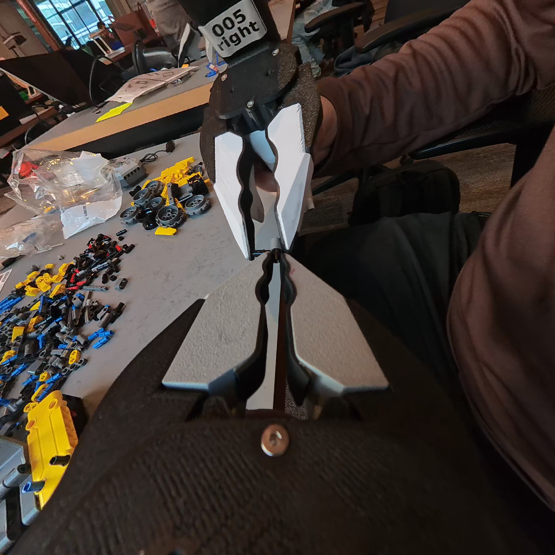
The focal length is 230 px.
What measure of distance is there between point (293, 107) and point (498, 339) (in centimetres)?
22.7

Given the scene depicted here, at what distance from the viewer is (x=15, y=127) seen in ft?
5.116

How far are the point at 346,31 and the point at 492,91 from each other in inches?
42.80

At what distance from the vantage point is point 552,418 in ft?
0.474

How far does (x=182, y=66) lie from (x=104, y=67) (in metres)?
0.387

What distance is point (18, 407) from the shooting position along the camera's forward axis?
0.695ft

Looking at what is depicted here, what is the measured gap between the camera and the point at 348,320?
8.5 cm

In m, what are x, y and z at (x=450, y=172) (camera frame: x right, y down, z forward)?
(0.468, -0.284, 0.628)

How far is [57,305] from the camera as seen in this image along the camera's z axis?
290 millimetres

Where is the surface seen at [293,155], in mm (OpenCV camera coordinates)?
(11, -79, 150)

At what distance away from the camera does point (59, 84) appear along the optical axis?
723mm

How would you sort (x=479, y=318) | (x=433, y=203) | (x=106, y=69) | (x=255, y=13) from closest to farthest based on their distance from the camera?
1. (x=255, y=13)
2. (x=479, y=318)
3. (x=433, y=203)
4. (x=106, y=69)

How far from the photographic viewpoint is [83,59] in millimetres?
846

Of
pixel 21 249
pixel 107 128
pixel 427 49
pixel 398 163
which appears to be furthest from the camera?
pixel 398 163

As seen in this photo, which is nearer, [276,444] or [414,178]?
[276,444]

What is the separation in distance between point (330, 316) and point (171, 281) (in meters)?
0.231

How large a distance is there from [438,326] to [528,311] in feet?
0.342

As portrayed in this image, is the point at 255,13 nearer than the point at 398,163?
Yes

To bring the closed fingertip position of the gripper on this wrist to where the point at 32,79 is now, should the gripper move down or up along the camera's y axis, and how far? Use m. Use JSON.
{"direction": "up", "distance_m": 0.561}

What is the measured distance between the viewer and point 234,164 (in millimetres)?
168

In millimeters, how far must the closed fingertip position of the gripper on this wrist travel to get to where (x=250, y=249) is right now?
20

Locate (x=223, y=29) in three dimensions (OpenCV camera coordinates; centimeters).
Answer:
(-3.7, -16.9, 15.9)

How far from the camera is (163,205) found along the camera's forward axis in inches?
14.58

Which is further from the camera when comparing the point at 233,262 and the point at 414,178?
the point at 414,178

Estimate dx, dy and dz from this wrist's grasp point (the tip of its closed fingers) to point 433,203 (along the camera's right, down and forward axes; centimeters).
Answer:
(43.5, -19.0, 49.5)

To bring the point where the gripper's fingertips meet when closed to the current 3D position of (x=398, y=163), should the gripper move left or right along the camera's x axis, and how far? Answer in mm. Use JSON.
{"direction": "right", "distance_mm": 648}

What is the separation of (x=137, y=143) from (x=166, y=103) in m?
0.169
